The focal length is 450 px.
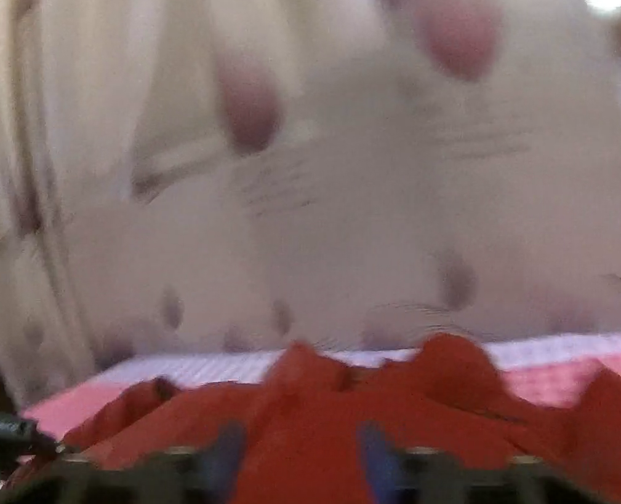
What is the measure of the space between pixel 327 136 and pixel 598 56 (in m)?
0.339

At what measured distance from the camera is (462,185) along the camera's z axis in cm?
50.1

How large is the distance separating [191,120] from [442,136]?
37.2cm

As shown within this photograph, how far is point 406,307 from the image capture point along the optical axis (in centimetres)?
57.8

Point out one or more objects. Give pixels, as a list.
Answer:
- jacket [307,488]

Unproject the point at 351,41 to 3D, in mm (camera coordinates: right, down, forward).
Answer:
(48, -252, 512)

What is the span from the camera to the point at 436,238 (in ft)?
1.758

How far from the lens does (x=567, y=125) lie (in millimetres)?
434

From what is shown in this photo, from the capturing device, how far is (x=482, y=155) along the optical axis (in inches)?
18.91

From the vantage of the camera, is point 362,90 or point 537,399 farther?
point 362,90

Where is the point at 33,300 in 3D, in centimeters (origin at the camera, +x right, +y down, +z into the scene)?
(-67.8, 9.9, 99.2)

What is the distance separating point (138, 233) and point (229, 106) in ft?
1.000

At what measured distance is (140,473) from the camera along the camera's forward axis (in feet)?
0.247

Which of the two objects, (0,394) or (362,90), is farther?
(0,394)

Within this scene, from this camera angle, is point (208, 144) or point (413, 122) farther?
point (208, 144)

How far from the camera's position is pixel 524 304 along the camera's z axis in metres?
0.497

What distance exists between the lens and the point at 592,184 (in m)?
0.436

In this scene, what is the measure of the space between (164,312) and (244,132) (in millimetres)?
377
